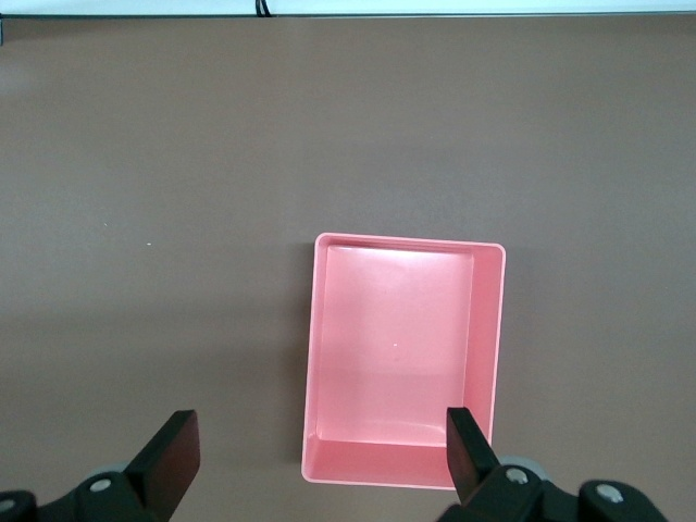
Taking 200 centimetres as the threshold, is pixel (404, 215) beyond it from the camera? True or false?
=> false
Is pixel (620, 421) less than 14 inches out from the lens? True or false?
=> false
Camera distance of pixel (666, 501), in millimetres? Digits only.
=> 637
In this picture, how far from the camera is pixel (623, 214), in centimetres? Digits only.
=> 62.5
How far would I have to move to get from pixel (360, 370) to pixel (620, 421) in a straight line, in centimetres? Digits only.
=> 40.4
